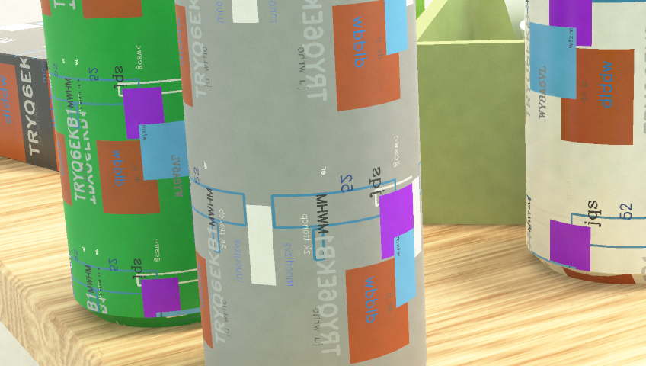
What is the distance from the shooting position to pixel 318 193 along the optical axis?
0.315 metres

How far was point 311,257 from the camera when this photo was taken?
1.048 ft

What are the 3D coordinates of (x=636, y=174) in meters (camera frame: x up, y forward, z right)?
(0.003, 0.409, 0.106)

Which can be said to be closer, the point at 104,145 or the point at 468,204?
the point at 104,145

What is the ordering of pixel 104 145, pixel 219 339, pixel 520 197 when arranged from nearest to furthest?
pixel 219 339 → pixel 104 145 → pixel 520 197

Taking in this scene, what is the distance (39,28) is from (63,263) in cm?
28.6

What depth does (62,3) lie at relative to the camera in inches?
15.09

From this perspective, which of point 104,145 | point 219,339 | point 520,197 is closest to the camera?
point 219,339

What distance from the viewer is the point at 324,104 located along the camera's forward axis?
0.310 meters

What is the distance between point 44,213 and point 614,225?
10.43 inches

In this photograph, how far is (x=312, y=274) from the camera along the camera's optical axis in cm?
32.1

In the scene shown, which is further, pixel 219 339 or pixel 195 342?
pixel 195 342

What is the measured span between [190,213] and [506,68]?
0.155m

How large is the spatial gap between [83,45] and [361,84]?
0.368 feet

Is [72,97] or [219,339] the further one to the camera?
[72,97]

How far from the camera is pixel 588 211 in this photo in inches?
16.44

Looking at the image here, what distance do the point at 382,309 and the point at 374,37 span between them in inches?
2.92

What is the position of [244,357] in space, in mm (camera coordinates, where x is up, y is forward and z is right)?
(-48, 333, -22)

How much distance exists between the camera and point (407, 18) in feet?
1.056

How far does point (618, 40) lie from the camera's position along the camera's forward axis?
0.398m

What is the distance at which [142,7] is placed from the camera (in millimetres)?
375

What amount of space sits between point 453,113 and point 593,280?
9.8 centimetres

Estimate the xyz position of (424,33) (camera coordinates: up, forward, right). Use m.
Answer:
(0.064, 0.522, 0.044)
